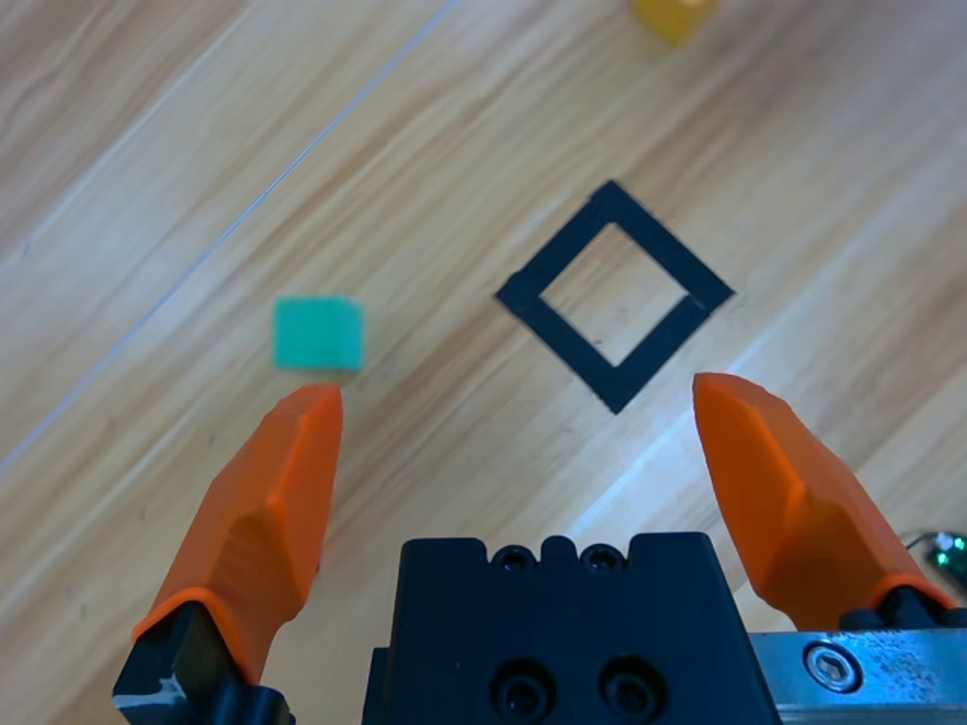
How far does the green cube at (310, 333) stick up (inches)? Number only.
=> 1.6
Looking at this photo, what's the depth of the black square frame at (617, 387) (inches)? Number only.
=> 13.9
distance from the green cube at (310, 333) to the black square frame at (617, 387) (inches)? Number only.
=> 7.1
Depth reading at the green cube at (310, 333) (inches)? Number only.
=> 13.1
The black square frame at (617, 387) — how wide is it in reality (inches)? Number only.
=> 3.9
